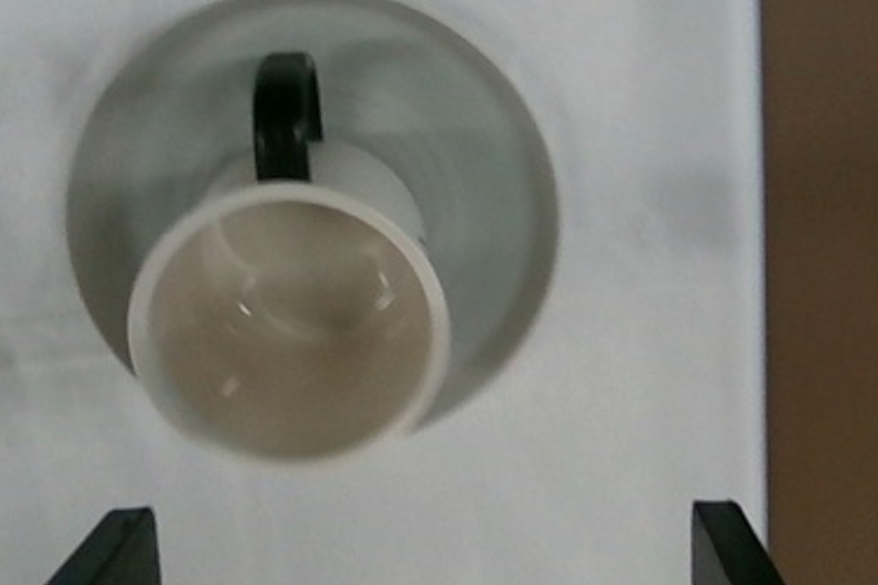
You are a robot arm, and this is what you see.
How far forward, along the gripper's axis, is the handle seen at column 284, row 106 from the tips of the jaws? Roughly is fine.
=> Only counting the approach direction, the handle seen at column 284, row 106 is forward of the fingertip plane by 13cm.
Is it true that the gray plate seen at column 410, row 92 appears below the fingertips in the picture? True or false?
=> False.
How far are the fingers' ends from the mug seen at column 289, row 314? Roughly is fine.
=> Measured from the fingertips, the mug seen at column 289, row 314 is 20cm away.
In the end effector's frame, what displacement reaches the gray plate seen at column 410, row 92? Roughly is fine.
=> The TCP reaches the gray plate seen at column 410, row 92 after a tool-frame translation of 1cm left, 8cm up and 18cm forward.
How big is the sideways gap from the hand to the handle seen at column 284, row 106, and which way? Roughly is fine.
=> The side-to-side move that centers the gripper on the handle seen at column 284, row 106 is 5cm left.
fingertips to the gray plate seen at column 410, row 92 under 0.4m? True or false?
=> true
